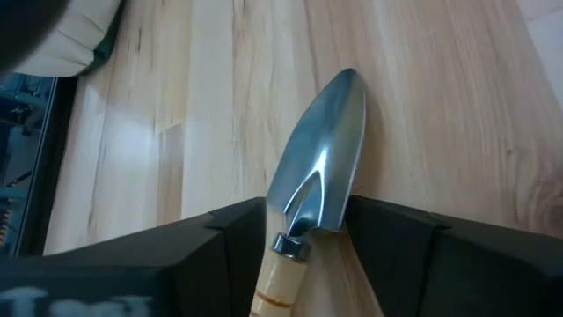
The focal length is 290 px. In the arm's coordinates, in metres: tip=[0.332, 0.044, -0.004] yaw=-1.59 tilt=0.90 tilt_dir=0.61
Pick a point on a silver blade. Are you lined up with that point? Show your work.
Silver blade: pixel (321, 153)
Going straight down, the gripper lands at: (309, 211)
Offset right in the picture ≈ 0.012 m
Offset up in the picture ≈ 0.018 m
Picture right, in the arm's axes = (cos(yaw), sin(yaw)) = (cos(-1.59), sin(-1.59)) = (-0.019, -1.000)
Picture up, in the arm's axes = (-sin(yaw), cos(yaw)) = (1.000, -0.019)
Move = offset right · picture right + offset up · picture up = 0.012 · (-0.019, -1.000) + 0.018 · (1.000, -0.019) = (0.018, -0.012) m
Target = tip + move = (0.332, 0.044) + (0.018, -0.012) = (0.350, 0.032) m
Distance to move = √(0.018² + (-0.012)²) = 0.022 m
Lined up (within 0.02 m)? 0.022 ≥ 0.02, so no
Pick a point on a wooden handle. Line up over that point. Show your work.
Wooden handle: pixel (281, 282)
Going straight down, the gripper lands at: (309, 211)
Offset right in the picture ≈ -0.010 m
Offset up in the picture ≈ -0.026 m
Picture right, in the arm's axes = (cos(yaw), sin(yaw)) = (cos(-1.59), sin(-1.59)) = (-0.019, -1.000)
Picture up, in the arm's axes = (-sin(yaw), cos(yaw)) = (1.000, -0.019)
Move = offset right · picture right + offset up · picture up = -0.010 · (-0.019, -1.000) + (-0.026) · (1.000, -0.019) = (-0.026, 0.010) m
Target = tip + move = (0.332, 0.044) + (-0.026, 0.010) = (0.306, 0.054) m
Distance to move = √((-0.026)² + 0.010²) = 0.028 m
Lined up already (within 0.02 m)? 0.028 ≥ 0.02, so no
